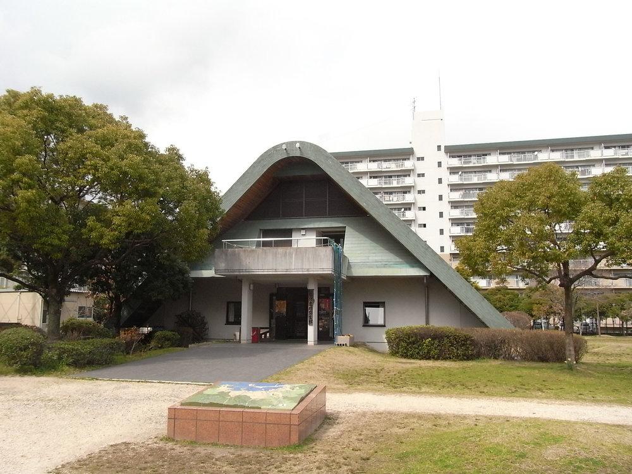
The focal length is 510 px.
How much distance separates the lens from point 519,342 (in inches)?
746

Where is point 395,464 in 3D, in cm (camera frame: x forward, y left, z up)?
(669, -104, -297)

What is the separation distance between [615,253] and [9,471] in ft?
52.4

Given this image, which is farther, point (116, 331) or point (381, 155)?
point (381, 155)

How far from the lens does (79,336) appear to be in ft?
61.6

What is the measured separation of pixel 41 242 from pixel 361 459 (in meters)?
11.9

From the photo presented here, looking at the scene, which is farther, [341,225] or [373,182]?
[373,182]

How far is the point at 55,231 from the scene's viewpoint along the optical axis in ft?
48.8

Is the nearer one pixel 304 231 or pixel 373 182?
pixel 304 231

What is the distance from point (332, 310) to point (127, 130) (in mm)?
12685

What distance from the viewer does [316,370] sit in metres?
15.1

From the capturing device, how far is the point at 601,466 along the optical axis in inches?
247

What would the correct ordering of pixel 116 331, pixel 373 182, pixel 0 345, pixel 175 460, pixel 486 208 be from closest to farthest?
pixel 175 460 < pixel 0 345 < pixel 486 208 < pixel 116 331 < pixel 373 182

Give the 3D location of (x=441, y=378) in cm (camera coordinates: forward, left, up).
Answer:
(1473, -360, -407)

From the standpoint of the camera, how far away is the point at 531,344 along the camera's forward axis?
18.8 metres

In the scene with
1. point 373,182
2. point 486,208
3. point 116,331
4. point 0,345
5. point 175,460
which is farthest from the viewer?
point 373,182

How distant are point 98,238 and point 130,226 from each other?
0.99 meters

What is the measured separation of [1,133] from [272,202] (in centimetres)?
1408

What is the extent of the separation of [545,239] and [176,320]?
17.4 meters

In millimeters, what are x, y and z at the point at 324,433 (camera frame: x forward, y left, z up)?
(8383, -139, -3206)

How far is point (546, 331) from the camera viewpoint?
19.1 metres

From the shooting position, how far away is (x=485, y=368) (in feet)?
55.0

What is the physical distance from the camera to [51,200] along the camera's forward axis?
16.0 meters
